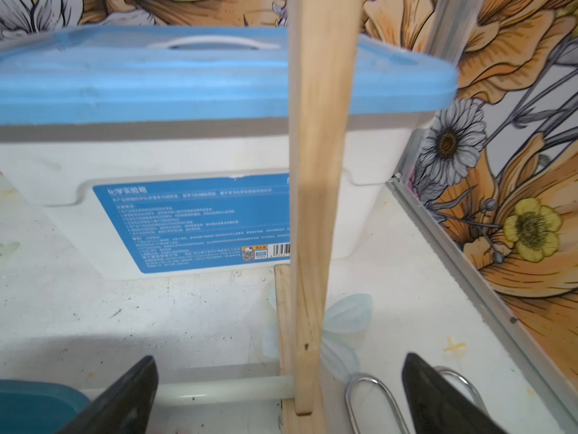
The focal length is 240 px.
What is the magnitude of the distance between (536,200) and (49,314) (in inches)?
20.26

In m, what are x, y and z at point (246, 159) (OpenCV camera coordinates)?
(-0.030, -0.037, 0.172)

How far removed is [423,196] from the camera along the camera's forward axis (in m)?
0.458

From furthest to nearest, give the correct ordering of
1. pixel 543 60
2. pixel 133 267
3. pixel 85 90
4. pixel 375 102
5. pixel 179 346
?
pixel 543 60 > pixel 133 267 > pixel 179 346 > pixel 375 102 > pixel 85 90

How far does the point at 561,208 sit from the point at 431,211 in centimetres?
18.4

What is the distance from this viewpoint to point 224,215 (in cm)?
20.3

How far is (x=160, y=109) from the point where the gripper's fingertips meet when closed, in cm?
12.7

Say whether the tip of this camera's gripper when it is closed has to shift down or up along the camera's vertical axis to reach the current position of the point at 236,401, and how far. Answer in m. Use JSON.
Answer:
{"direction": "down", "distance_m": 0.063}

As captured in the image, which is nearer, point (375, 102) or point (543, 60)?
point (375, 102)

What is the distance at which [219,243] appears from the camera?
223mm

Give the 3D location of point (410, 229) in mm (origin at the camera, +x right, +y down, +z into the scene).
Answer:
(162, 16, 332)

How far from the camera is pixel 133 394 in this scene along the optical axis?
7.4 cm

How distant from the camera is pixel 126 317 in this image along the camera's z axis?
0.718 ft

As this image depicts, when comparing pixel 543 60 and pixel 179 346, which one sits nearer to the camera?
pixel 179 346

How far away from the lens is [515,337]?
25.2cm

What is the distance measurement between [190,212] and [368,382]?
7.51 inches

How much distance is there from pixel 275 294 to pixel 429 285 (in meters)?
0.169

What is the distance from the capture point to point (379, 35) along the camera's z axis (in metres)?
0.382

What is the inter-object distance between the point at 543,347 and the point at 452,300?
0.120 m

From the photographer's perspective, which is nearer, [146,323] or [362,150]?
[362,150]

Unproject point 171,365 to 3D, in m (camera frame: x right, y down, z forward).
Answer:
(-0.098, 0.115, 0.192)

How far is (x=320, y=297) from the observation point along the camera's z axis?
3.50 inches

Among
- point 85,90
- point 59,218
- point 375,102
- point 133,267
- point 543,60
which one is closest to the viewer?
point 85,90

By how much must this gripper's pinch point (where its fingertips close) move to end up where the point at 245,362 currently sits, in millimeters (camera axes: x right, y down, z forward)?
(-33, 59, 105)

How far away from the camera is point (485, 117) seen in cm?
33.9

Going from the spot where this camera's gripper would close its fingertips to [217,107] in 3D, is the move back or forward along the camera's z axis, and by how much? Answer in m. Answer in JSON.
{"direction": "forward", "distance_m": 0.037}
